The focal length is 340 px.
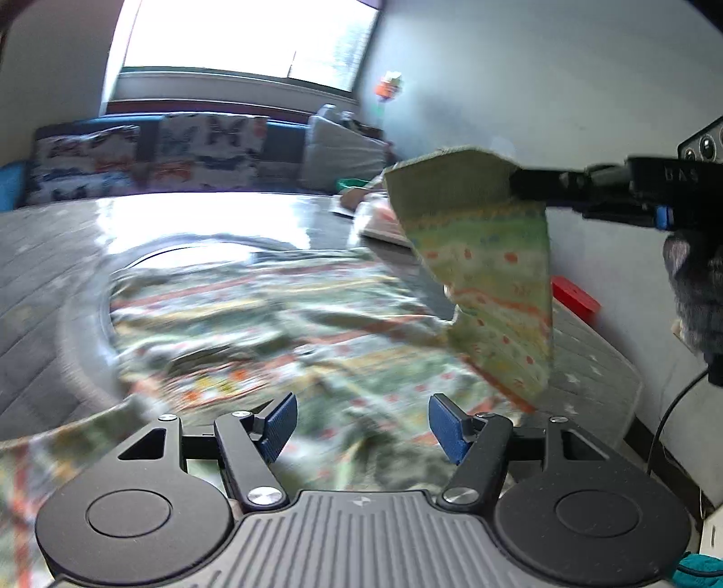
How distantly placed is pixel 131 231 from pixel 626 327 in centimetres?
187.6

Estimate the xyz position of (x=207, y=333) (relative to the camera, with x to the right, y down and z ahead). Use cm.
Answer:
(-13.6, 1.4, 27.0)

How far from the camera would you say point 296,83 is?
228.4 cm

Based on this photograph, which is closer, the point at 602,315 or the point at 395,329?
the point at 395,329

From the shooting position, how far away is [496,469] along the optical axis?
6.8cm

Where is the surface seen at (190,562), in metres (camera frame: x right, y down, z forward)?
(-0.028, 0.040, 0.038)

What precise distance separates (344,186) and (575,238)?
4.262 feet

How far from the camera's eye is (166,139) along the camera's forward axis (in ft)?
4.407

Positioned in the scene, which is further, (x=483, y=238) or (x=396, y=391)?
(x=396, y=391)

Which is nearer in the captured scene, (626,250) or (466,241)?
(466,241)

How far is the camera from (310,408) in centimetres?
22.3

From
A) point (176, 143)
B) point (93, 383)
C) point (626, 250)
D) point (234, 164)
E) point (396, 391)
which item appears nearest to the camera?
point (93, 383)

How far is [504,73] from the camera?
1554mm

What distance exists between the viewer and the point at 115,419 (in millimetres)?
165

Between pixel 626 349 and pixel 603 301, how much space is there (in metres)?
0.276

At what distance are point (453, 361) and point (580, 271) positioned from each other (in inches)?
61.51

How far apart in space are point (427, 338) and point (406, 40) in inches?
113.67

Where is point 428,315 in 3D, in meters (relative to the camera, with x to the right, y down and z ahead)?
(0.075, -0.003, 0.384)

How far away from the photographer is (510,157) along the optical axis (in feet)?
5.498

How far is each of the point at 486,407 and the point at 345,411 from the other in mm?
138

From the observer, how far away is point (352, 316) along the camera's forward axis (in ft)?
1.115

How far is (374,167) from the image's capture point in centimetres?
205.6

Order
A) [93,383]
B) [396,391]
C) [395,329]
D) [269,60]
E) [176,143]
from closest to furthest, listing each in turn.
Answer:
[93,383] → [396,391] → [395,329] → [176,143] → [269,60]
